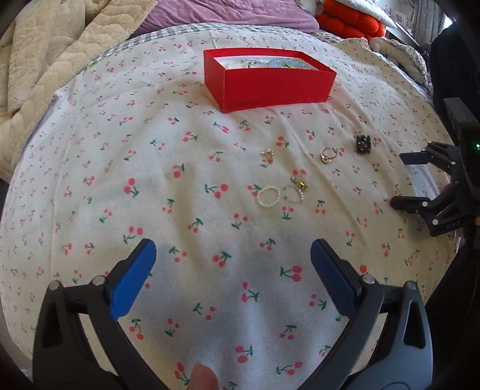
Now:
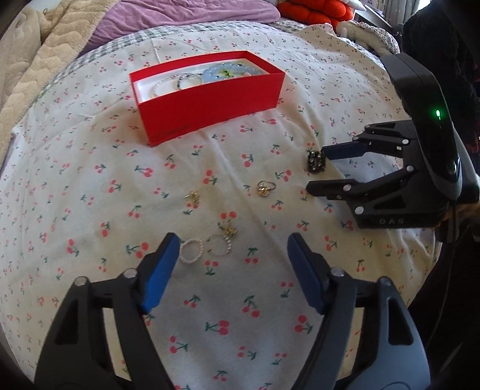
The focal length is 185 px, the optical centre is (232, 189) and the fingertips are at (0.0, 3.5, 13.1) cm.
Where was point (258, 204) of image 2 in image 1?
[322, 168]
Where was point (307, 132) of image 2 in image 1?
[355, 123]
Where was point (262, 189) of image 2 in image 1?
[324, 157]
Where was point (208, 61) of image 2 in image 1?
[270, 55]
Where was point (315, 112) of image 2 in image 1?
[361, 108]
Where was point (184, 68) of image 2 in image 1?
[250, 56]
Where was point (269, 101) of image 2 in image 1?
[321, 95]
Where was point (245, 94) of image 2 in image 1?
[304, 85]
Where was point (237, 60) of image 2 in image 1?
[294, 58]
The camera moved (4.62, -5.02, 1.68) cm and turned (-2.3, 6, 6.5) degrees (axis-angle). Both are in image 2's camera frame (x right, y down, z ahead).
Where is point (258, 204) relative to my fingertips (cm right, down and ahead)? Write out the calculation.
In image 1: (322, 168)
Lens distortion: small
With the camera's turn undone = (322, 168) rotated by (2.3, -6, -6.5) degrees = (296, 153)
Shift in y = 153 - 204 = -51 px
Pixels from centre = 153 - 189 = -36 px
Depth = (focal length * move down - pixels from centre * move ahead) / shift = (185 * (-5.02) - (-36) * 1.68) / (-51) = (-928.7 - (-60.48)) / (-51) = -868.22 / (-51) = 17.0 cm
Right of the camera = (x - centre x) * depth / focal length = (258 - 232) * 17.0 / 185 = 2.4 cm
Down from the camera = (y - centre y) * depth / focal length = (204 - 189) * 17.0 / 185 = 1.4 cm
Offset = (right, down, depth) - fingertips = (2.4, 1.4, 17.0) - (0.0, 3.5, 13.1) = (2.4, -2.1, 3.9) cm
Between the fingers? no
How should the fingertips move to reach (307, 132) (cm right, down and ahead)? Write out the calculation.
In image 1: (355, 123)
Lens distortion: too large to triangulate
Estimated depth ≈ 20.4 cm
Right of the camera ≈ 9.1 cm
Down from the camera ≈ -6.9 cm
Offset = (right, down, depth) - fingertips = (9.1, -6.9, 20.4) - (0.0, 3.5, 13.1) = (9.1, -10.4, 7.3) cm
Between the fingers? no
